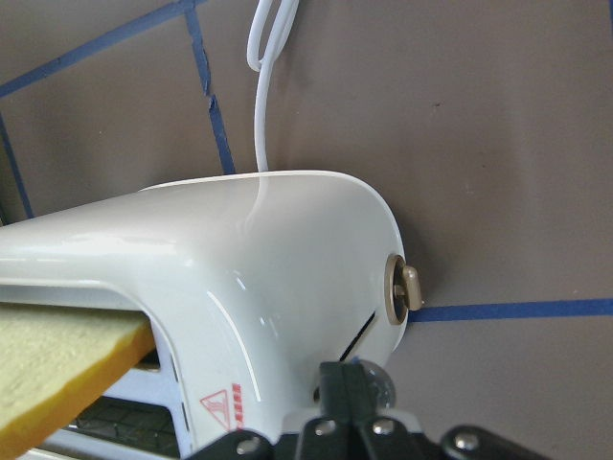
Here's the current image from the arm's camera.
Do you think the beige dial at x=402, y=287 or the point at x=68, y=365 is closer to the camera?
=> the point at x=68, y=365
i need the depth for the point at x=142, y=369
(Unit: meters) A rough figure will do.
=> 0.18 meters
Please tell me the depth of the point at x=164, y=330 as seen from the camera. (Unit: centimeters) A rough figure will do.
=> 16 centimeters
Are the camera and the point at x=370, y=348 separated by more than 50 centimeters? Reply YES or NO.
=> NO
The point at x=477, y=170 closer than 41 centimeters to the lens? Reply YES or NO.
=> YES
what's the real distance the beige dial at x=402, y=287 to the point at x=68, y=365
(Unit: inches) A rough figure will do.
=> 6 inches
